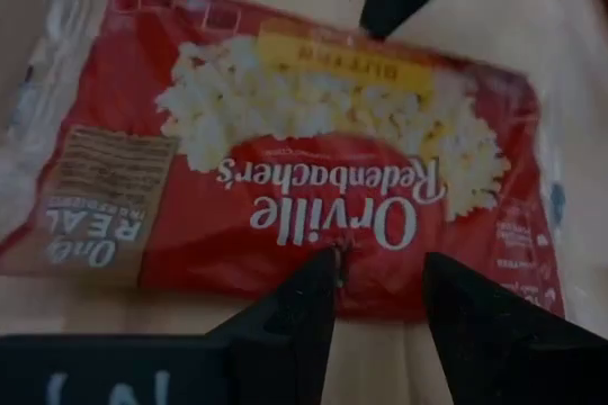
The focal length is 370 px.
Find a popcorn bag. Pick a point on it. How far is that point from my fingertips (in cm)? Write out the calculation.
Where the fingertips would meet: at (385, 269), depth ≈ 11.0 cm
Popcorn bag: at (262, 138), depth ≈ 11.4 cm
Forward = object depth - fingertip depth = 11.4 - 11.0 = 0.4 cm
Right of the fingertips ≈ -3.8 cm
Down from the fingertips ≈ -4.0 cm
Distance = √(forward² + right² + down²) = √(0.4² + (-3.8)² + (-4.0)²) = 5.5 cm
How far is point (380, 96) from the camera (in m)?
0.130
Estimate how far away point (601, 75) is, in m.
0.202
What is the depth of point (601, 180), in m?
0.166
